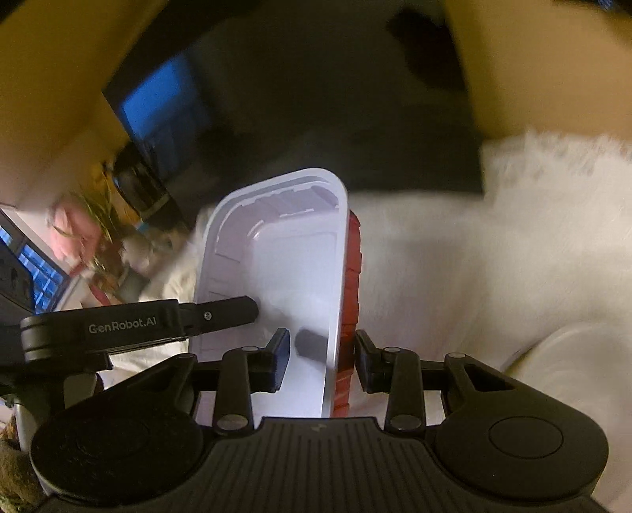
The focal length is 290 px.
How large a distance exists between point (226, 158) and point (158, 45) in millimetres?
271

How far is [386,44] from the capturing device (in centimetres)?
23.7

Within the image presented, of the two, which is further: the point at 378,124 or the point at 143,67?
the point at 143,67

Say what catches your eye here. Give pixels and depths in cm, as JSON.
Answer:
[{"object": "dark jar", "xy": [138, 186], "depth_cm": 73.1}]

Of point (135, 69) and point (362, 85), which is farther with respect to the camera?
point (135, 69)

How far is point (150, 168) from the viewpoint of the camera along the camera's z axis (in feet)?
2.321

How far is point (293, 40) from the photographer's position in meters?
0.275

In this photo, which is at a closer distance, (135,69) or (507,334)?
(507,334)

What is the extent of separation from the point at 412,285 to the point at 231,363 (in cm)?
29.9

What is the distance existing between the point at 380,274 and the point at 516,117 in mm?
316

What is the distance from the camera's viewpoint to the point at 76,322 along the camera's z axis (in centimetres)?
11.7

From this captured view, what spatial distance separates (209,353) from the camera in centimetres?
17.3

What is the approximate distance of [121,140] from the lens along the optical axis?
822 mm

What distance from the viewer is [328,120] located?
353 mm

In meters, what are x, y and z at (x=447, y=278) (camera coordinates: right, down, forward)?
(0.158, 0.017, 0.337)

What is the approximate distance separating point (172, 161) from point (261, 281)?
0.602m

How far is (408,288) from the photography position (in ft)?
1.141

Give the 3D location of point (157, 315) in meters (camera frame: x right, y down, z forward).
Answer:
(-0.093, 0.029, 0.152)
